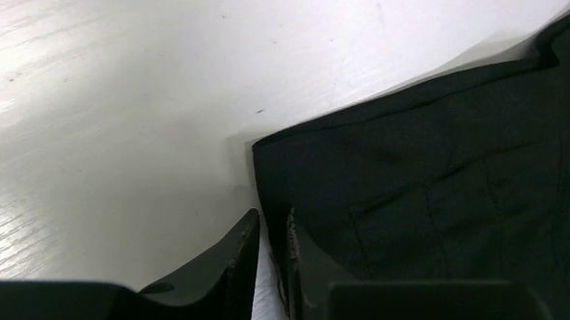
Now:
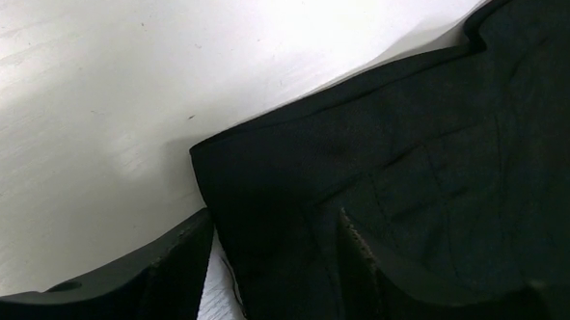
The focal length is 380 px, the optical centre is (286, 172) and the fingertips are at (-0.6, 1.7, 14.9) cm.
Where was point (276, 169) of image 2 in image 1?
[333, 172]
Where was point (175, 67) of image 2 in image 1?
[249, 61]
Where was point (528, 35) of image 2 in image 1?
out of view
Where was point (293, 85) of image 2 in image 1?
[361, 87]
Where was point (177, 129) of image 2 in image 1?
[246, 122]
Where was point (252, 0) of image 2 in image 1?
out of view
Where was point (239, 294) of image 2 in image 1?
[283, 292]
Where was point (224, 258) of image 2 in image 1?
[271, 256]
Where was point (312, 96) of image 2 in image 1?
[376, 100]
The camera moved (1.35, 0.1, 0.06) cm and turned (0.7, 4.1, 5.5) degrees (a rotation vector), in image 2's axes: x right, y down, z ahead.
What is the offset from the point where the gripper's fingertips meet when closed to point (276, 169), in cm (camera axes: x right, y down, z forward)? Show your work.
Same point in image 1: (333, 172)
Lens distortion: small
With the camera's turn undone = (333, 172) rotated by (-0.7, -4.1, -5.5) degrees = (306, 173)
Parallax in x = 306 - 276 = 30 px
Pixels from centre = 306 - 286 = 20 px
Depth = (focal length * move right - pixels from centre * move ahead) / parallax = (380 * 1.35 - 20 * 0.06) / 30 = (513 - 1.2) / 30 = 511.8 / 30 = 17.1 cm
Right of the camera = (x - centre x) * depth / focal length = (276 - 286) * 17.1 / 380 = -0.5 cm
Down from the camera = (y - centre y) * depth / focal length = (169 - 172) * 17.1 / 380 = -0.1 cm
From the fingertips = (right, down, depth) - fingertips = (-0.5, -0.1, 17.1) - (-0.6, 1.7, 14.9) = (0.1, -1.8, 2.2) cm
If I closed now, would that point be between the fingertips? no
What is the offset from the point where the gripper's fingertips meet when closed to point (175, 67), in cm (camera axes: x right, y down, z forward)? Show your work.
Same point in image 1: (249, 61)
Lens distortion: small
With the camera's turn undone = (249, 61) rotated by (-0.7, -4.1, -5.5) degrees = (211, 70)
Parallax in x = 211 - 175 = 36 px
Pixels from centre = 211 - 286 = -75 px
Depth = (focal length * move right - pixels from centre * move ahead) / parallax = (380 * 1.35 - (-75) * 0.06) / 36 = (513 - (-4.5)) / 36 = 517.5 / 36 = 14.4 cm
Right of the camera = (x - centre x) * depth / focal length = (175 - 286) * 14.4 / 380 = -4.2 cm
Down from the camera = (y - centre y) * depth / focal length = (67 - 172) * 14.4 / 380 = -4.0 cm
From the fingertips = (right, down, depth) - fingertips = (-4.2, -4.0, 14.4) - (-0.6, 1.7, 14.9) = (-3.6, -5.7, -0.5) cm
If I closed now, would that point be between the fingertips? no
